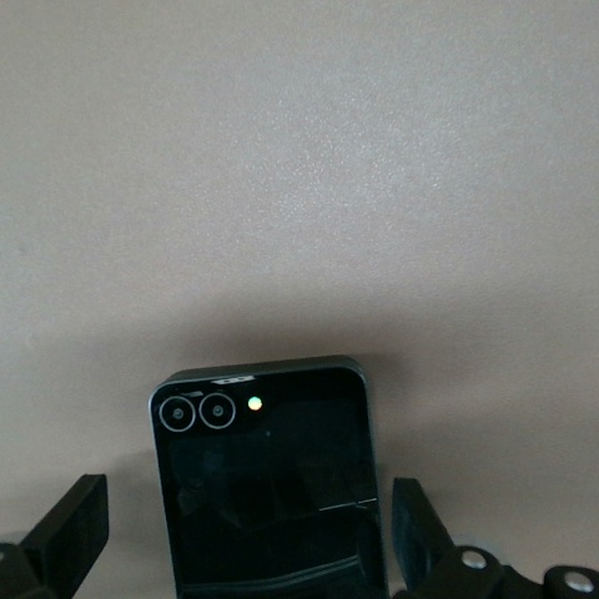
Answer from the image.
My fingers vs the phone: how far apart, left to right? 0.5 cm right.
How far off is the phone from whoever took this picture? Close to 15.7 cm.
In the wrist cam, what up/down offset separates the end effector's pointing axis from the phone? Nudge it 1.3 cm up.
